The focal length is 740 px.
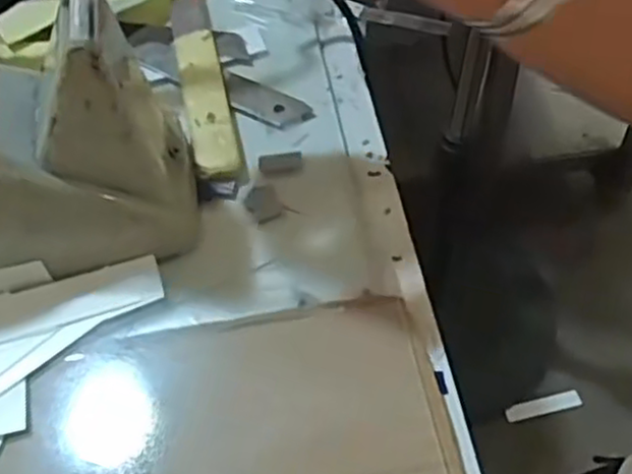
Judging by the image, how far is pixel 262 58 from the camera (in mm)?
372

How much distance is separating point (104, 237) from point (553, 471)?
33.71 inches

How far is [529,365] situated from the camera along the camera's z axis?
1.066m

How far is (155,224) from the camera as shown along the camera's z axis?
11.55 inches

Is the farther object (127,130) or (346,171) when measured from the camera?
(346,171)

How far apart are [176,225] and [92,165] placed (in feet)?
0.146

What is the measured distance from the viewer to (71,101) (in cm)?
24.6

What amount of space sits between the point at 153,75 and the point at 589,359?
2.888ft

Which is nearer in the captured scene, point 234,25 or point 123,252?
point 123,252

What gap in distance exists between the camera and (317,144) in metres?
0.338

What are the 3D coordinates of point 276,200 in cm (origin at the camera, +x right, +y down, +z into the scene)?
(-1.7, -1.6, 32.0)

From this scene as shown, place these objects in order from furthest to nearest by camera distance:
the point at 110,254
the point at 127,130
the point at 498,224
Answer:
the point at 498,224 > the point at 110,254 > the point at 127,130

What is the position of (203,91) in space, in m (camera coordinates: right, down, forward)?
(-0.054, -0.069, 0.350)

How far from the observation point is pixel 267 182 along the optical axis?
1.071 ft

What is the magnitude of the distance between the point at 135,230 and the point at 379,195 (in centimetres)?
10.6

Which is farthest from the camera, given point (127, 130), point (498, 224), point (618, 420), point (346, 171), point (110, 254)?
point (498, 224)

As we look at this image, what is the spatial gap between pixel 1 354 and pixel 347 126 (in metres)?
0.179

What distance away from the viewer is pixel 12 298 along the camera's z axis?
11.41 inches

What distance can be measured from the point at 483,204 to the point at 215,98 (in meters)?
0.841

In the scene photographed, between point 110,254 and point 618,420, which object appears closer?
point 110,254

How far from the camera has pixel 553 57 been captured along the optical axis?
0.974 ft

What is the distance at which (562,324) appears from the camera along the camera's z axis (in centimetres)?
108.7

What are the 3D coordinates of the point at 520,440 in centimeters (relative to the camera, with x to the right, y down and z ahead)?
(27.7, 27.6, 101.2)
